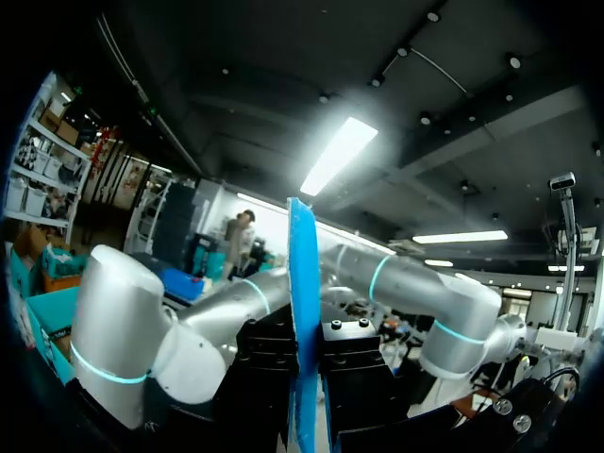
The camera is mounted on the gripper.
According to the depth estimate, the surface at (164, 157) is 3.75 meters from the camera.
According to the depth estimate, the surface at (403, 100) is 1.64 meters from the camera.
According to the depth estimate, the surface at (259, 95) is 2.33 meters from the camera.
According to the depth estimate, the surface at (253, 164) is 4.34 meters from the camera.
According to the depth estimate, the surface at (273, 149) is 3.50 meters from the camera.
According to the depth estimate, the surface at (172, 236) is 1.44 meters from the camera.
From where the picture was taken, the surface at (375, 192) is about 3.65 meters away.
